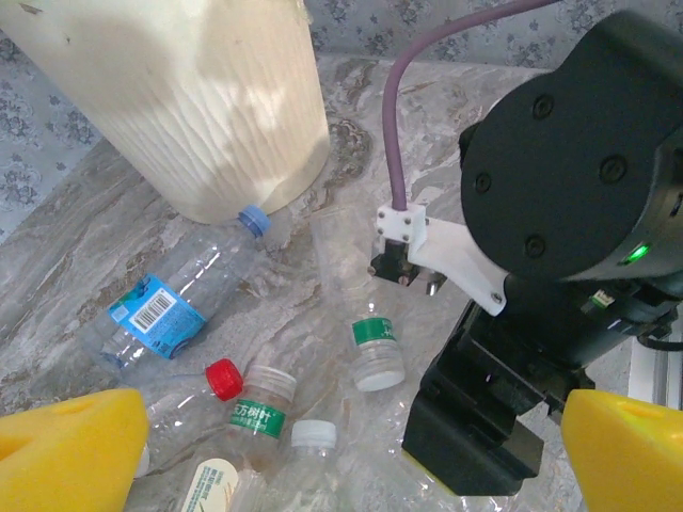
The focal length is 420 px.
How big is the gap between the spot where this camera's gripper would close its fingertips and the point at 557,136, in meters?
0.087

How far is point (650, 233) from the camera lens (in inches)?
4.04

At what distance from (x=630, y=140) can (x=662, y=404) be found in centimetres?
29.8

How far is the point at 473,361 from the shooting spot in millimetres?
188

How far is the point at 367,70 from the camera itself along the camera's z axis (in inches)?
23.26

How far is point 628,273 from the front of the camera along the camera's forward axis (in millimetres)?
121

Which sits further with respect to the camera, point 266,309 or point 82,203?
point 82,203

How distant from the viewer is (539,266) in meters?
0.115

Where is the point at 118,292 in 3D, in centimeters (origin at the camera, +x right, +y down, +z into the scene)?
(-24.9, 3.9, 45.4)

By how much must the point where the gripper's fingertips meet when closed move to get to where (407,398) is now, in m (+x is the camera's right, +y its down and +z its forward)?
(0.048, 0.080, 0.246)

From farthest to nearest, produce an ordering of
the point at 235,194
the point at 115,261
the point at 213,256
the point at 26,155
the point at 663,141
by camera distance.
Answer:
the point at 26,155, the point at 115,261, the point at 235,194, the point at 213,256, the point at 663,141

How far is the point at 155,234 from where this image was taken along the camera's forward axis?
1.617 feet

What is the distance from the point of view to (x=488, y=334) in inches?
7.26

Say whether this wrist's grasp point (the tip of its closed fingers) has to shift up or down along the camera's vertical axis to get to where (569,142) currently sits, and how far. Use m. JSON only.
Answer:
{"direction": "up", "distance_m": 0.064}

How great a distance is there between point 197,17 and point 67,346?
13.73 inches

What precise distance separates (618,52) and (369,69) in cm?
53.9

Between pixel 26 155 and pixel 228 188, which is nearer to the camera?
pixel 228 188

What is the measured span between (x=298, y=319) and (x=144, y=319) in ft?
0.434

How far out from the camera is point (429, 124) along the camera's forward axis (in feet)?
1.666

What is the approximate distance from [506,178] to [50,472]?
124 millimetres

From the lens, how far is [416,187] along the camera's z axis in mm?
457

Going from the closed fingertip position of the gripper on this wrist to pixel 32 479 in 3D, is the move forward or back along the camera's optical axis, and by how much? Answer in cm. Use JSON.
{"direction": "back", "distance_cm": 3.0}

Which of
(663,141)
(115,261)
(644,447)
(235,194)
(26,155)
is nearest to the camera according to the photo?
(644,447)

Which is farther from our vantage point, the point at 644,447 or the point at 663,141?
the point at 663,141

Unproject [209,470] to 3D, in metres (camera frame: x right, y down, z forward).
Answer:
(-0.092, 0.144, 0.279)

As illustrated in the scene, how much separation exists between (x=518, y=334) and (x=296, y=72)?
0.303m

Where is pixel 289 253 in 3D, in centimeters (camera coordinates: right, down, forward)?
(-6.0, -0.3, 44.0)
